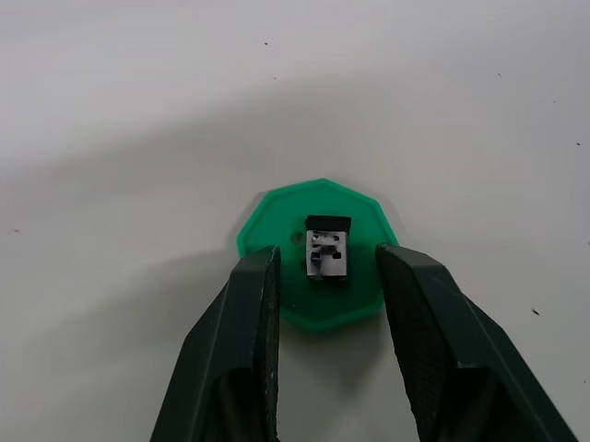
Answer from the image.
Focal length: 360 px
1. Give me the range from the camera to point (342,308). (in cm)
10.2 centimeters or so.
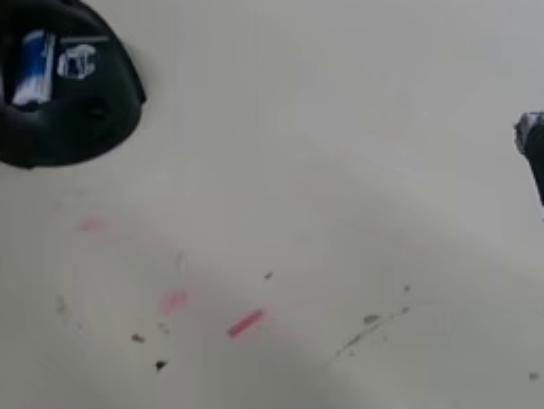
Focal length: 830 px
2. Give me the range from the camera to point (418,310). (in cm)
21.8 centimeters or so.
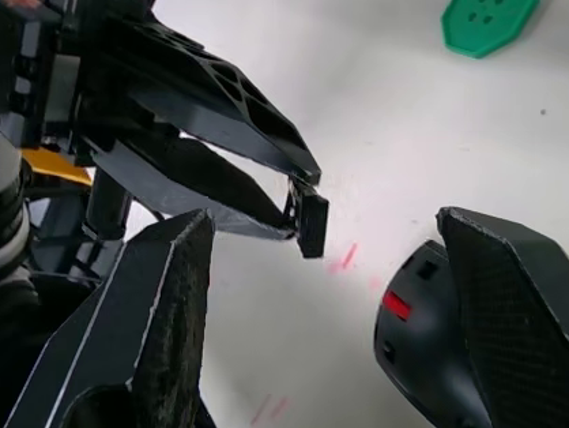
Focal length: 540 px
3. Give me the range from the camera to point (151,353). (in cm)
6.3 centimeters or so.
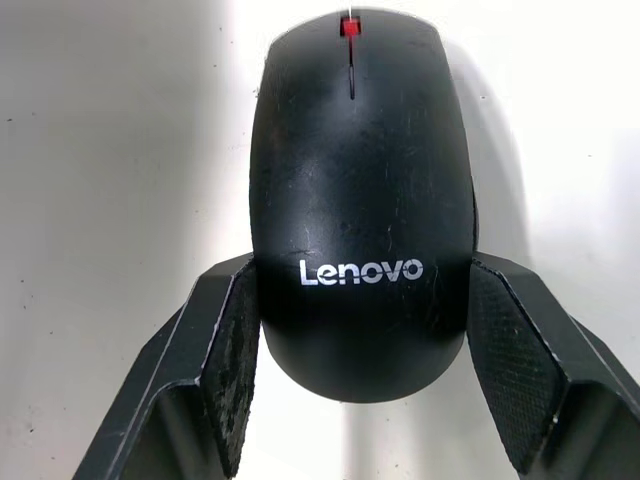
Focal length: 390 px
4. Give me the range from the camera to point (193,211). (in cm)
12.6 centimeters or so.
